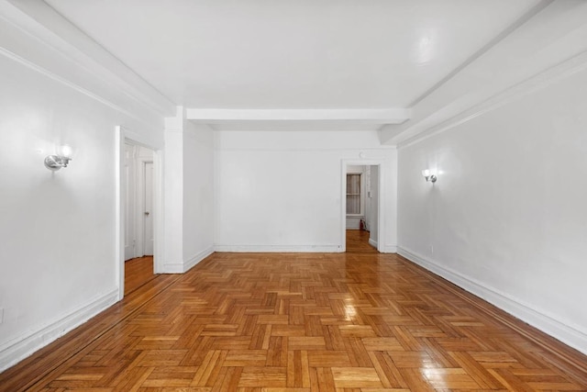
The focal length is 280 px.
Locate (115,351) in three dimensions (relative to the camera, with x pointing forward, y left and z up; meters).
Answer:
(2.12, 1.36, -1.18)

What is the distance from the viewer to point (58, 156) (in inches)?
89.2

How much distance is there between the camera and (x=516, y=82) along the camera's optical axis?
2.62 m

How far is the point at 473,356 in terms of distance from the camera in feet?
6.73

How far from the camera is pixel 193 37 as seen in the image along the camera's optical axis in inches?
92.7

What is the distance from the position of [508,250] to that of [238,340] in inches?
109

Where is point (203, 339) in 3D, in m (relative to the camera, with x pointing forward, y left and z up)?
(2.29, 0.74, -1.17)

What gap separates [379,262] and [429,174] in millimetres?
1752

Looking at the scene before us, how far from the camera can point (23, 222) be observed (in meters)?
2.02

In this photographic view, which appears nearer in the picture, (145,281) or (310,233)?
(145,281)

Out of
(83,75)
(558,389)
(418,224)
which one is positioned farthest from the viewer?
(418,224)

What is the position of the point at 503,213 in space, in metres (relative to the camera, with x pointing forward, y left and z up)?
(2.92, -2.20, -0.18)

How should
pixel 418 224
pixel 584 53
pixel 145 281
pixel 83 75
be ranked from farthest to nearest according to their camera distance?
pixel 418 224 → pixel 145 281 → pixel 83 75 → pixel 584 53

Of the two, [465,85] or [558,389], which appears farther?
[465,85]

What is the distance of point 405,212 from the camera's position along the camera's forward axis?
17.7ft

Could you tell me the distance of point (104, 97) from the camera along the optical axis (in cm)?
287

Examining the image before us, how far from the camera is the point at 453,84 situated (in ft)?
10.2

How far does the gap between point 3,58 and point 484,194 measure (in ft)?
14.6

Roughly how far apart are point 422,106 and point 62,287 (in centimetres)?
452

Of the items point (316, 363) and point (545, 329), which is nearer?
point (316, 363)

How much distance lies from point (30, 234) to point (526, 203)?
421 centimetres

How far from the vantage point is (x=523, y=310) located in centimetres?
264

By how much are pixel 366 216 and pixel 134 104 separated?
26.2 feet
